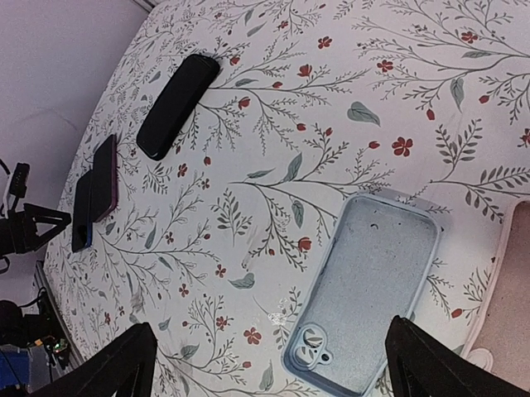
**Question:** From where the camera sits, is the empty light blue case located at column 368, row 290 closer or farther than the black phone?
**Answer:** closer

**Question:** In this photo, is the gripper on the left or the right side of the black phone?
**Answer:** right

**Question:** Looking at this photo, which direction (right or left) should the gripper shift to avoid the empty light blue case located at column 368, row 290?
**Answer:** left

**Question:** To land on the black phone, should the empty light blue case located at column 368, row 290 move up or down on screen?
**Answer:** up

